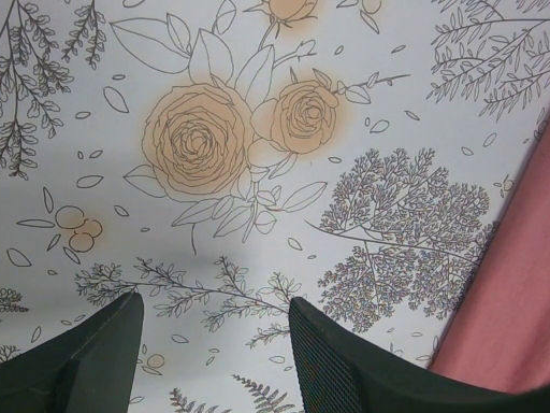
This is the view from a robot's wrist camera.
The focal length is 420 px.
Operator: Tell me the gap between the fingertips and the printed rose at [199, 131]. (Unit: inches)
Robot: 2.4 inches
